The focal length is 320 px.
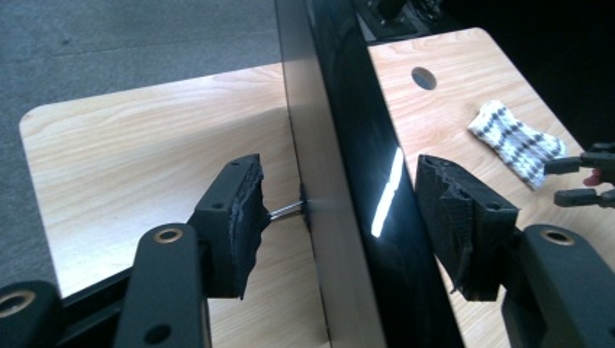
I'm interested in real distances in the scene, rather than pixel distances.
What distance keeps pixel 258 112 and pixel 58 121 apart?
21.7 cm

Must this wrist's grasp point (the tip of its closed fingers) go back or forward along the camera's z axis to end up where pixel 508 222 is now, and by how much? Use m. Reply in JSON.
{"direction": "back", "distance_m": 0.041}

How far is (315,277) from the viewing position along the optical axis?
0.341 metres

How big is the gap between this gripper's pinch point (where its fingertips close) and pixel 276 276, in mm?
246

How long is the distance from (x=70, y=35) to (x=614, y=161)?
149.4cm

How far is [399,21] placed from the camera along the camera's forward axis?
163.4cm

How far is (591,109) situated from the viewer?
1.039 meters

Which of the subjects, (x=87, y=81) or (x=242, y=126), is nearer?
(x=242, y=126)

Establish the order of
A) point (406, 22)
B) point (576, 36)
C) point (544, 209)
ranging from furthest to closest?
1. point (406, 22)
2. point (576, 36)
3. point (544, 209)

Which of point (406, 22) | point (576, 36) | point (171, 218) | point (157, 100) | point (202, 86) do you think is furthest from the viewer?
point (406, 22)

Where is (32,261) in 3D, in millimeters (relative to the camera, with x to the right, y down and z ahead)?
(-709, 226, 806)

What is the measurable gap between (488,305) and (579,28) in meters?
1.121

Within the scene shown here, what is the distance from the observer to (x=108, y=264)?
0.290 metres

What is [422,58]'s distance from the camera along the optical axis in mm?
560

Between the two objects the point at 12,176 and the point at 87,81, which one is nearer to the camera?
the point at 12,176

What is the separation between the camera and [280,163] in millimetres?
387

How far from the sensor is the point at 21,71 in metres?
1.000

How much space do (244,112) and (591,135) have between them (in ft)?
4.011

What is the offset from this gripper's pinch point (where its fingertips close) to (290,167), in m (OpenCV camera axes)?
(-0.030, -0.010, 0.278)

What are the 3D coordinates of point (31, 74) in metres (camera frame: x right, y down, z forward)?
(-0.888, -0.320, 1.005)

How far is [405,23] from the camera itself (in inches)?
64.30

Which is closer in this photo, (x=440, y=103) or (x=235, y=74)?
(x=235, y=74)

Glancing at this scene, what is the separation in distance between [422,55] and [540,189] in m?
0.297

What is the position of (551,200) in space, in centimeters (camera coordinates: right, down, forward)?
(39.2, 4.3, 50.1)

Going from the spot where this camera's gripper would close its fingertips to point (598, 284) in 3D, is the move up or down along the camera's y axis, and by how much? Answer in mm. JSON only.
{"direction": "down", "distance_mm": 17}

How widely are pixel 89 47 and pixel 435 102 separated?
1196 mm

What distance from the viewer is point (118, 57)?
1124 mm
